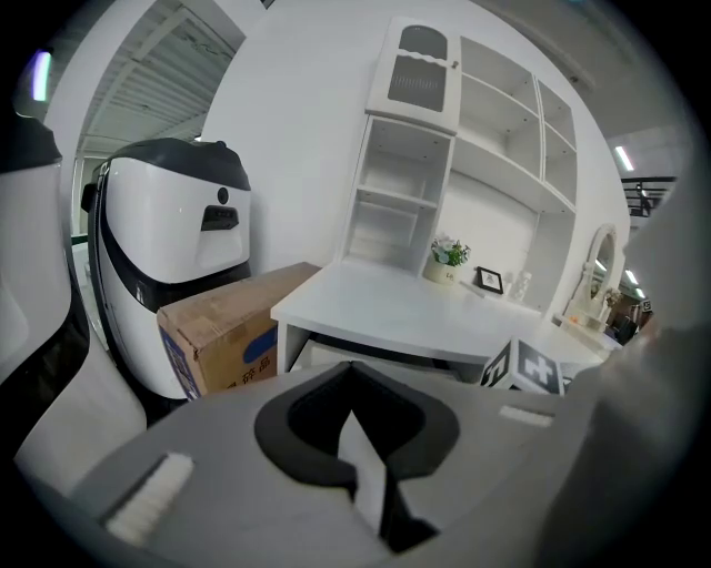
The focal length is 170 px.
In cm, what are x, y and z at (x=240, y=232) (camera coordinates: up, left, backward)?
(18.9, 42.8, -55.4)

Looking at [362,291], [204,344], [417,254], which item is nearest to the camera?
[204,344]

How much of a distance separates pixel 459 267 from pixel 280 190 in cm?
87.4

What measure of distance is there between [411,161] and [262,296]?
2.581 feet

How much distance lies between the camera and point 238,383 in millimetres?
293

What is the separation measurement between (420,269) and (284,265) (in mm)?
641

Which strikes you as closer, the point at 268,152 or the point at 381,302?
the point at 381,302

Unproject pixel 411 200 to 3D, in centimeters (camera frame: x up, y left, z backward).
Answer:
(24.9, -17.7, -46.5)

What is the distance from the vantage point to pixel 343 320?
0.226 meters

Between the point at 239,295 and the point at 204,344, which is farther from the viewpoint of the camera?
the point at 239,295

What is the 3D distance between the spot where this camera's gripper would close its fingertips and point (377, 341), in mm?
98

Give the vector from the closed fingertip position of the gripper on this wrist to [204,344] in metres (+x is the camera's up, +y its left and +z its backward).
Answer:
(-0.045, 0.241, -0.093)

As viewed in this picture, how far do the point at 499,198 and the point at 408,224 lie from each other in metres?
0.512

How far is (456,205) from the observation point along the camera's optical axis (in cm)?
66.7

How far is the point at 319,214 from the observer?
729 millimetres

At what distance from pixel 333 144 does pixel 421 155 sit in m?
0.386

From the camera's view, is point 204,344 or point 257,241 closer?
point 204,344

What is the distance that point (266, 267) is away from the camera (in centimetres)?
83.4

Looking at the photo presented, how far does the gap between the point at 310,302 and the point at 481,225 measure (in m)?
0.861

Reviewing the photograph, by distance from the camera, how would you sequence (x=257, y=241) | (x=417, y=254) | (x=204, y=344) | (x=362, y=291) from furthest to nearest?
(x=257, y=241) > (x=417, y=254) > (x=362, y=291) > (x=204, y=344)

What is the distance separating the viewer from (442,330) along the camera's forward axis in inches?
10.06

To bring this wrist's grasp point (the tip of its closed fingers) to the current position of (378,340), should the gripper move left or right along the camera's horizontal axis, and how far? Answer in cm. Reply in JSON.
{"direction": "right", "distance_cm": 2.3}

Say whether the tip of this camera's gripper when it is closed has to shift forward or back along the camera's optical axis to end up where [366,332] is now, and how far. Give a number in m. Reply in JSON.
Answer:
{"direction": "forward", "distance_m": 0.100}

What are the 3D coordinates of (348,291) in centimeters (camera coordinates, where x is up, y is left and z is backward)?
(-1.9, 1.0, -32.8)

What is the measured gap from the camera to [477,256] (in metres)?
0.715

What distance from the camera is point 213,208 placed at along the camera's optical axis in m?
0.392

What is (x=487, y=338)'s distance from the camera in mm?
251
